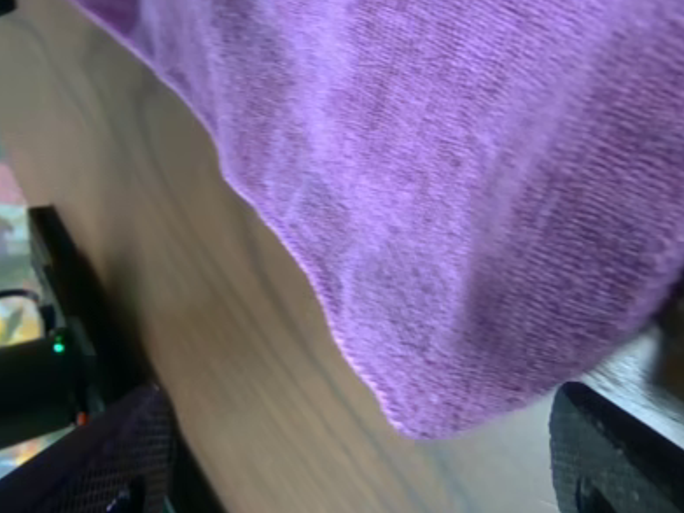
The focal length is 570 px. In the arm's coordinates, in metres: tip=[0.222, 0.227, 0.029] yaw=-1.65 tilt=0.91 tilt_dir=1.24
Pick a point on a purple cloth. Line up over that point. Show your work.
Purple cloth: pixel (495, 88)
Where the gripper would land: (471, 374)
Gap right in the image: about -0.005 m (measured in the arm's xy plane; from this camera angle, the point appears right of the landing spot)
Gap up in the image: about 0.056 m
Image right, in the arm's axes = (cos(yaw), sin(yaw)) = (cos(-1.65), sin(-1.65)) = (-0.079, -0.997)
Image up, in the arm's axes = (-sin(yaw), cos(yaw)) = (0.997, -0.079)
Move = gap right * image right + gap up * image up = -0.005 * (-0.079, -0.997) + 0.056 * (0.997, -0.079) = (0.056, 0.001) m
Target = tip + move = (0.222, 0.227) + (0.056, 0.001) = (0.278, 0.228) m
Length of the move = sqrt(0.056^2 + 0.001^2) = 0.056 m
Lined up before the move (within 0.02 m)? 0.056 >= 0.02, so no
